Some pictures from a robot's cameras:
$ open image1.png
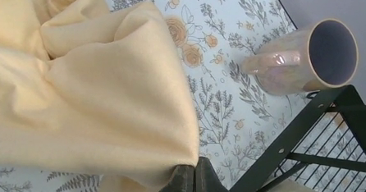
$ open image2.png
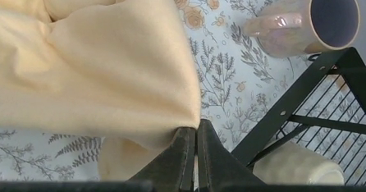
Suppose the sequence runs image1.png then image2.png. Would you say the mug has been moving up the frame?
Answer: yes
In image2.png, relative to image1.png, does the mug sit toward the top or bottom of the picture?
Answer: top
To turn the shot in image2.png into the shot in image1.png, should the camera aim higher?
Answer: yes
